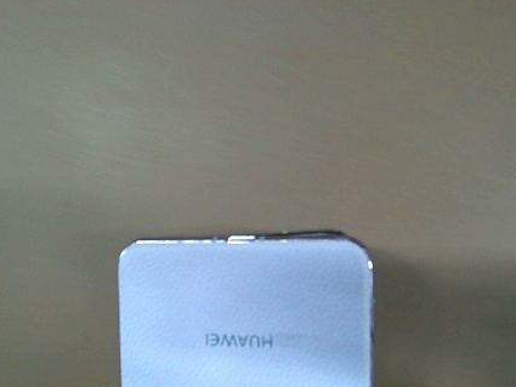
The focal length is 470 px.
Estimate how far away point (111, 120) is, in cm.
19.0
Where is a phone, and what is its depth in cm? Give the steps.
Location: (247, 329)
Opposite edges: (122, 380), (372, 380)
Span in the image = 372 - 122 = 250 px
True span: about 7.4 cm
Depth = focal length * true span / span in the image = 470 * 7.4 / 250 = 13.9 cm
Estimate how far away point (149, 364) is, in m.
0.139
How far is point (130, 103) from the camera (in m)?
0.189
